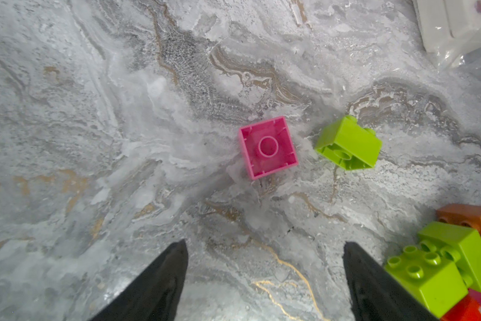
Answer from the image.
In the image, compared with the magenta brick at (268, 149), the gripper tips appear lower.
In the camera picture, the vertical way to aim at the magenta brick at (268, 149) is up.
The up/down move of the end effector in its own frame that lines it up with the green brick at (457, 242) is 1.3 inches down.
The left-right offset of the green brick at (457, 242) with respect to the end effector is 5.1 inches to the right.
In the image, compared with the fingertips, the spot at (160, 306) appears lower.
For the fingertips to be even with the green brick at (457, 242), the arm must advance 1.2 inches.
